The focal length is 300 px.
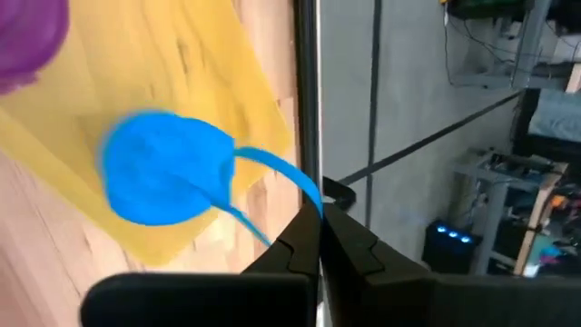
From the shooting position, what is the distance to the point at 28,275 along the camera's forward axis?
0.25 m

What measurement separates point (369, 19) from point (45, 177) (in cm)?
186.6

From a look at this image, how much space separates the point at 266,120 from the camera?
374 mm

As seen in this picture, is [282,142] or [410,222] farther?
[410,222]

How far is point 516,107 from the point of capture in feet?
13.86

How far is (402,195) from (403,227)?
0.40 meters

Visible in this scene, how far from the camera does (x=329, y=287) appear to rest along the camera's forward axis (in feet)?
0.28

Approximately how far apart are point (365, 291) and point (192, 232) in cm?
32.3

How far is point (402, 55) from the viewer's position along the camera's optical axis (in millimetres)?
2076

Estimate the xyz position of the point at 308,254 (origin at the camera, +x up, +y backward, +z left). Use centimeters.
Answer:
(-2.0, -6.7, -0.4)

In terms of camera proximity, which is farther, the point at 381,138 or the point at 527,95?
the point at 527,95

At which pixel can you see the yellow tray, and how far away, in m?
[218,82], 0.319 m

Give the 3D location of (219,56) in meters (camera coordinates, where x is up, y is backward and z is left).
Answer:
(0.114, -0.310, 0.075)

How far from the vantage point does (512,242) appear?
9.627ft

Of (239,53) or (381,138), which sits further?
(381,138)

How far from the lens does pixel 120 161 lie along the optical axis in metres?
0.27

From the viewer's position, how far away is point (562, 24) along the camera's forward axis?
1.91 m

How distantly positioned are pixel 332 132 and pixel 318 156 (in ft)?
4.56

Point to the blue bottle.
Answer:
(163,180)
